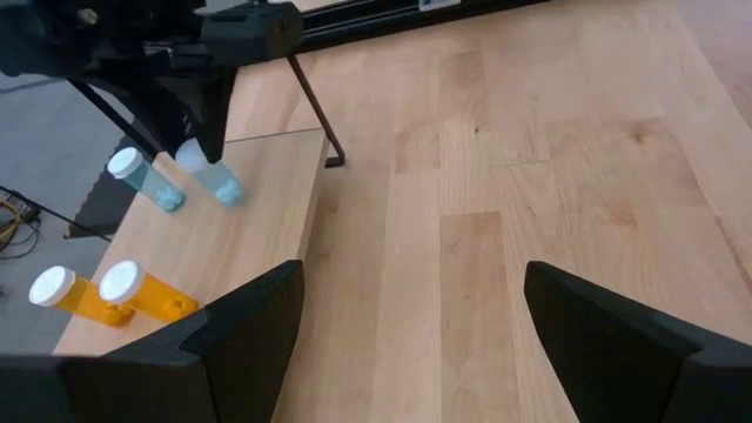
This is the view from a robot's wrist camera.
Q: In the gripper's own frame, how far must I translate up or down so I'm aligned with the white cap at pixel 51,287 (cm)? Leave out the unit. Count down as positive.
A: 7.1
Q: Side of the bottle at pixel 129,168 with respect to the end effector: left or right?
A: left
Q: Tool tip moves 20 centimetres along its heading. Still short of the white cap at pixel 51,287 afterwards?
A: Nope
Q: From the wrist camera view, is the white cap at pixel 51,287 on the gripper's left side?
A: Yep
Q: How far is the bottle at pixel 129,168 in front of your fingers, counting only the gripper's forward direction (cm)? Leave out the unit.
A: 19.5
